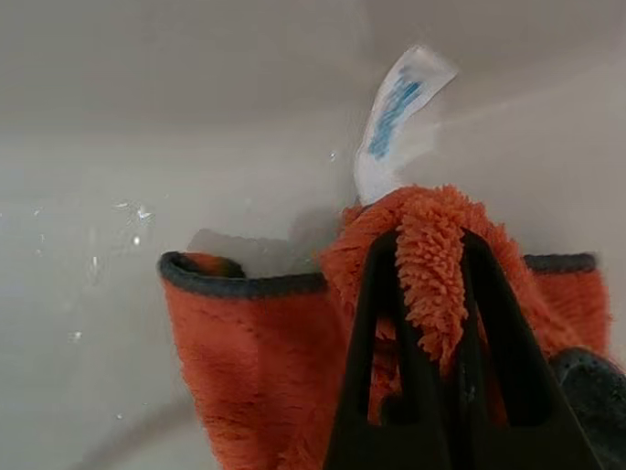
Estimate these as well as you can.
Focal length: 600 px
Guess how far the surface at x=225, y=388 is from the lens.
The camera is 16 centimetres from the surface at x=225, y=388.
i need the depth for the surface at x=289, y=296
15 centimetres from the camera.
Distance of the surface at x=443, y=248 relative to the surface at x=297, y=310?
About 5 centimetres.
What distance is there between the surface at x=623, y=306 and the surface at x=289, y=296?
That's roughly 11 centimetres.
Distance from camera: which is greater, the surface at x=443, y=248 or the surface at x=297, y=310?
The surface at x=297, y=310, I'd say.
does the surface at x=206, y=351 sit further than 20 centimetres away from the lens
No.
How far off is the surface at x=623, y=306 from whoever took this picture?
18 centimetres, roughly.
